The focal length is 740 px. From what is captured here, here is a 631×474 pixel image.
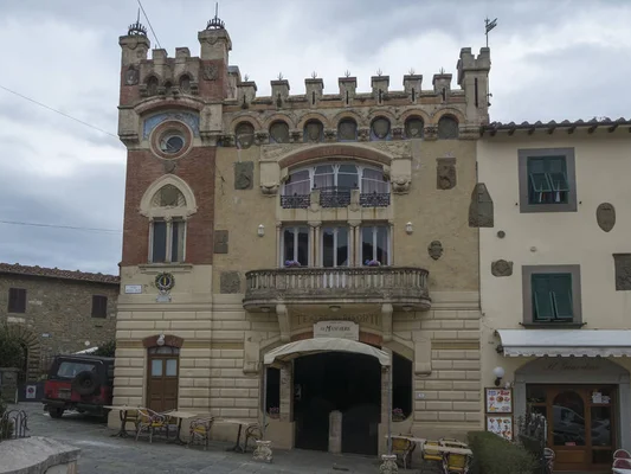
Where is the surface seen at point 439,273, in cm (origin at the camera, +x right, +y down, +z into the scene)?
(388, 113, 2315)

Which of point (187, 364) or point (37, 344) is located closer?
point (187, 364)

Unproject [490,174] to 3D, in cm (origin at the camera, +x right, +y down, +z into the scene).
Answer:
(552, -196, 2337)

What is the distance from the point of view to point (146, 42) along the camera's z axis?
84.7 feet

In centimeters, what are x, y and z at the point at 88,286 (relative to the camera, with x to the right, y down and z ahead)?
(-1168, 252, 3832)

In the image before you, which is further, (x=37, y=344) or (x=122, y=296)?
(x=37, y=344)

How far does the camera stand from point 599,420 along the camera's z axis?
73.2ft

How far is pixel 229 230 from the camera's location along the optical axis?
24.3 m

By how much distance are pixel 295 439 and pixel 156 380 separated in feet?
15.9

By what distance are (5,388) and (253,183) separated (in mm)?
12638

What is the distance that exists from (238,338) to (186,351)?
174 cm

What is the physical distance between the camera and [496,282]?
75.0ft

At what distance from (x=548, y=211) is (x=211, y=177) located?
35.6 ft

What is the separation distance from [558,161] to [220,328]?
11878mm

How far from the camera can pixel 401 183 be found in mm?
23539

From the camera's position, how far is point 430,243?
2330 centimetres

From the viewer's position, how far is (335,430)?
22808mm

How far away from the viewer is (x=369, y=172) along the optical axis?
24.3 meters

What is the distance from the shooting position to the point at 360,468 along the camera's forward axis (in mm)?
20334

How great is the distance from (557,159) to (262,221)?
9.53 metres
